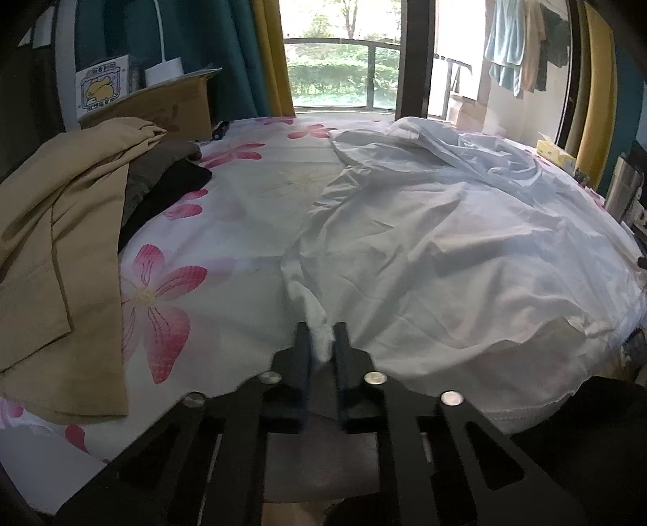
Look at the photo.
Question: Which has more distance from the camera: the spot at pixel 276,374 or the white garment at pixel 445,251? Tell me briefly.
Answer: The white garment at pixel 445,251 is more distant.

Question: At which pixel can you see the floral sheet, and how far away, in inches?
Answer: 227,227, 7.6 inches

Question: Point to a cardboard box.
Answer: 162,101

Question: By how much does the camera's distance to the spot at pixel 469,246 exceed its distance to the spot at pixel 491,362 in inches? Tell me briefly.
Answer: Approximately 2.8 inches.

